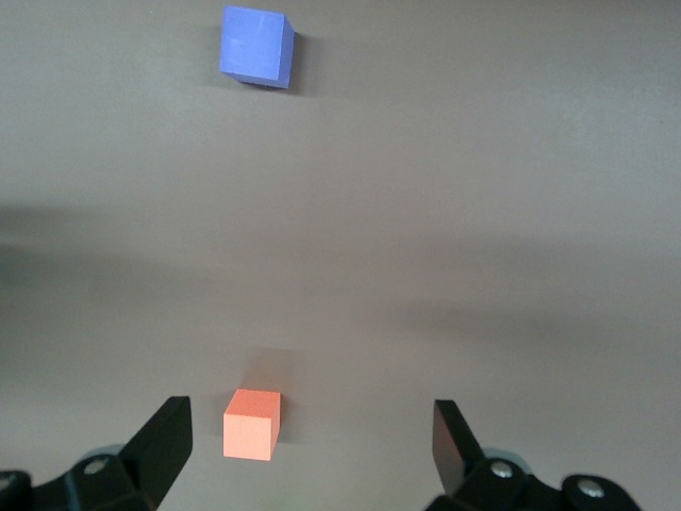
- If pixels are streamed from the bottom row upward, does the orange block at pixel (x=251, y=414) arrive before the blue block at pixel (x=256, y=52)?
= yes
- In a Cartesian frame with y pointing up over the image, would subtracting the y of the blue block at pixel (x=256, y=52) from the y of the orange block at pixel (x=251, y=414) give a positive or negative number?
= negative
